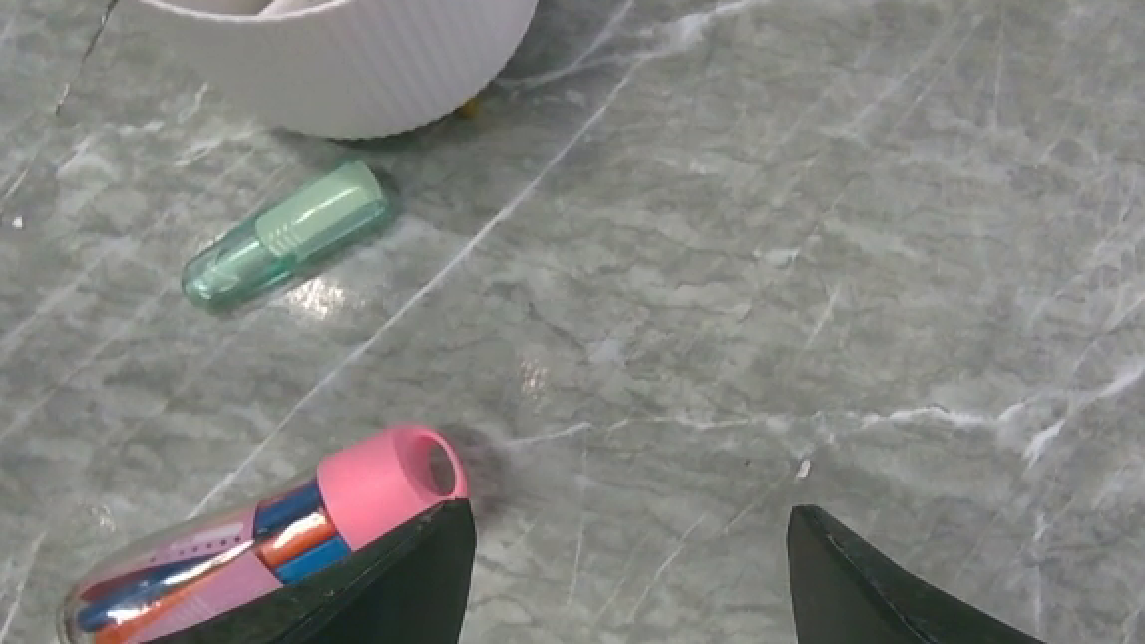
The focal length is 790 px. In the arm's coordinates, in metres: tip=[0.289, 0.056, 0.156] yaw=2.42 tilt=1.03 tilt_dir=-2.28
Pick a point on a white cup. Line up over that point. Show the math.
White cup: at (380, 60)
Where the gripper would land: (654, 533)
Error right in the picture ≈ -0.086 m
Error up in the picture ≈ 0.148 m
Picture right, in the arm's axes = (cos(yaw), sin(yaw)) = (cos(2.42), sin(2.42)) = (-0.751, 0.661)
Picture up, in the arm's axes = (-sin(yaw), cos(yaw)) = (-0.661, -0.751)
Move = error right * picture right + error up * picture up = -0.086 * (-0.751, 0.661) + 0.148 * (-0.661, -0.751) = (-0.033, -0.168) m
Goal = tip + move = (0.289, 0.056) + (-0.033, -0.168) = (0.256, -0.112) m
Length of the move = sqrt((-0.033)^2 + (-0.168)^2) = 0.171 m
Lined up before moving (within 0.02 m)? 0.171 >= 0.02, so no
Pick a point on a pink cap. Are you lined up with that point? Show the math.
Pink cap: at (380, 483)
Where the gripper would land: (654, 533)
Error right in the picture ≈ -0.090 m
Error up in the picture ≈ 0.016 m
Picture right, in the arm's axes = (cos(yaw), sin(yaw)) = (cos(2.42), sin(2.42)) = (-0.751, 0.661)
Picture up, in the arm's axes = (-sin(yaw), cos(yaw)) = (-0.661, -0.751)
Move = error right * picture right + error up * picture up = -0.090 * (-0.751, 0.661) + 0.016 * (-0.661, -0.751) = (0.057, -0.072) m
Goal = tip + move = (0.289, 0.056) + (0.057, -0.072) = (0.346, -0.016) m
Length of the move = sqrt(0.057^2 + (-0.072)^2) = 0.092 m
Lined up (within 0.02 m)? 0.092 >= 0.02, so no
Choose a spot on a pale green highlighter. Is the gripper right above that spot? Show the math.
Pale green highlighter: at (344, 208)
Where the gripper would land: (654, 533)
Error right in the picture ≈ -0.119 m
Error up in the picture ≈ 0.123 m
Picture right, in the arm's axes = (cos(yaw), sin(yaw)) = (cos(2.42), sin(2.42)) = (-0.751, 0.661)
Picture up, in the arm's axes = (-sin(yaw), cos(yaw)) = (-0.661, -0.751)
Move = error right * picture right + error up * picture up = -0.119 * (-0.751, 0.661) + 0.123 * (-0.661, -0.751) = (0.008, -0.171) m
Goal = tip + move = (0.289, 0.056) + (0.008, -0.171) = (0.297, -0.115) m
Length of the move = sqrt(0.008^2 + (-0.171)^2) = 0.171 m
Lined up (within 0.02 m)? 0.171 >= 0.02, so no
